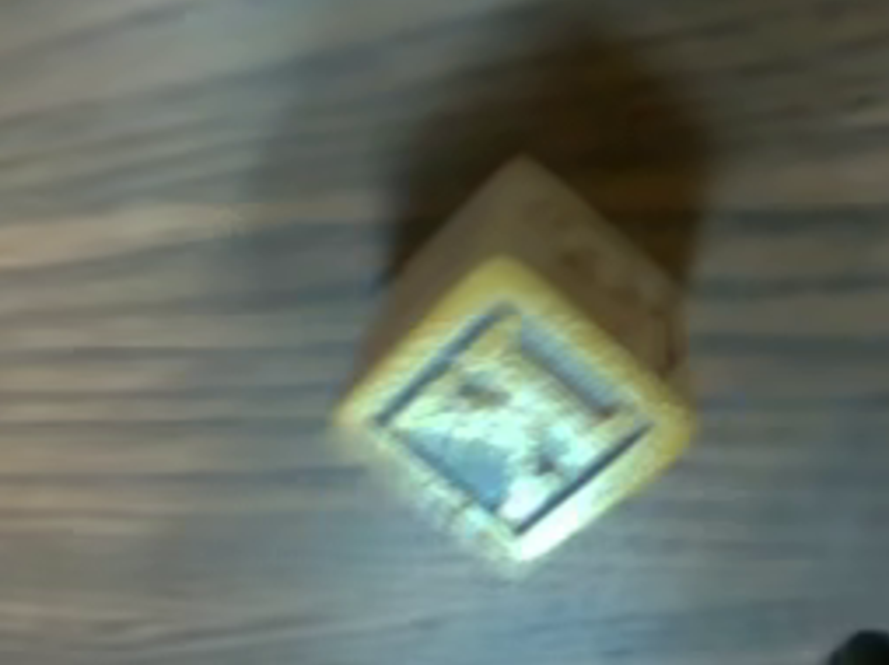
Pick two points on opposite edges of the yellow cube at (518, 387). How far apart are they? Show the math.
True size ≈ 4.0 cm
Edges: (420, 501), (636, 253)
Size in pixels = √((636 - 420)² + (501 - 253)²) = 329 px
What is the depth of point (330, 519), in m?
0.173
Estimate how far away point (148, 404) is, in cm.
16.9
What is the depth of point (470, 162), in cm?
14.5
